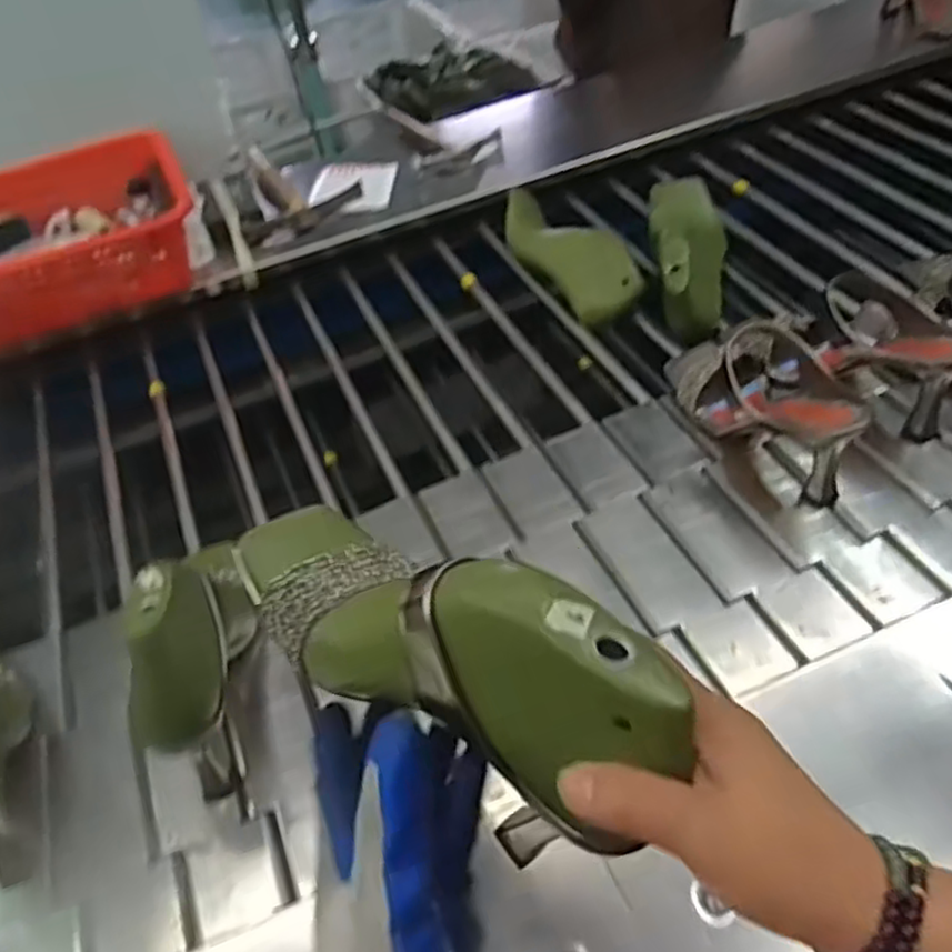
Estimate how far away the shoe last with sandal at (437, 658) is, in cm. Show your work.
Endpoints: (268, 521), (689, 778)
Actual size ≈ 21.3 cm
Size in pixels = √((689 - 268)² + (778 - 521)²) = 493 px
Focal length ≈ 800 px
Distance = focal length × actual size / size in pixels = 800 × 21.3 / 493 = 34.6 cm
